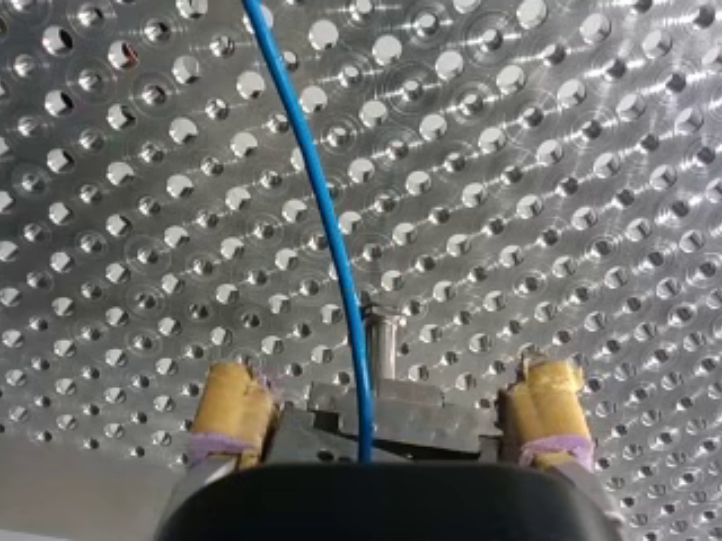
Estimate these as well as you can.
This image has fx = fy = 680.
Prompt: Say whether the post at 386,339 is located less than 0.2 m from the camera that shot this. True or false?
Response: false

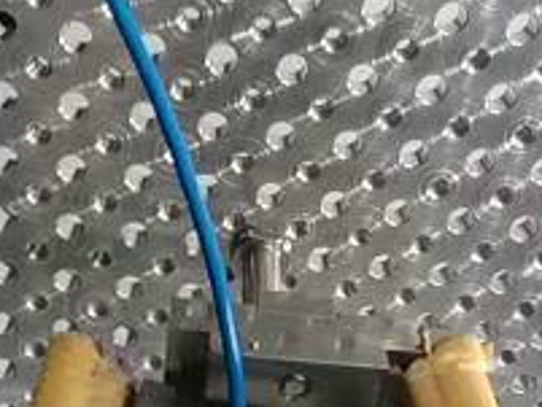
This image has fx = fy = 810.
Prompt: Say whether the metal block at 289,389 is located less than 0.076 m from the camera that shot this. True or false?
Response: false

